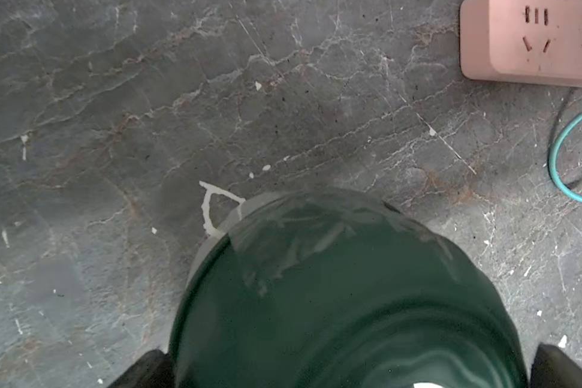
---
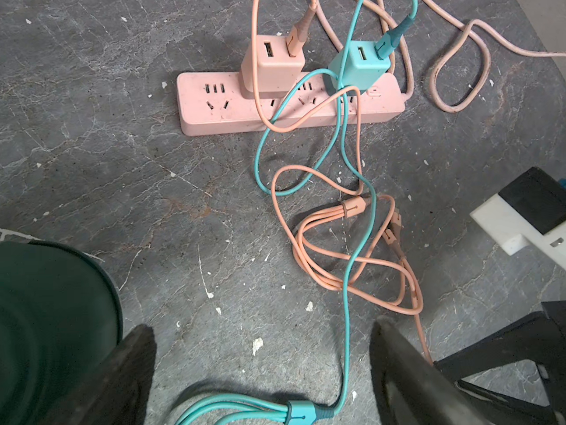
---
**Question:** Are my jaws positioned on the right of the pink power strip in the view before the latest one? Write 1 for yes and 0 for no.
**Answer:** 0

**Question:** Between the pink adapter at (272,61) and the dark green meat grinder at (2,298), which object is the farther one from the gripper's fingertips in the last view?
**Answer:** The pink adapter

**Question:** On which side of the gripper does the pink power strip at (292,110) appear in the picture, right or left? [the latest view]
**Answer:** Right

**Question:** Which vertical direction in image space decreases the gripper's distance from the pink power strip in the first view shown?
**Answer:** Up

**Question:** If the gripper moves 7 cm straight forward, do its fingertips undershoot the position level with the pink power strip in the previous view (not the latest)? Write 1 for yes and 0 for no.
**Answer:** 1

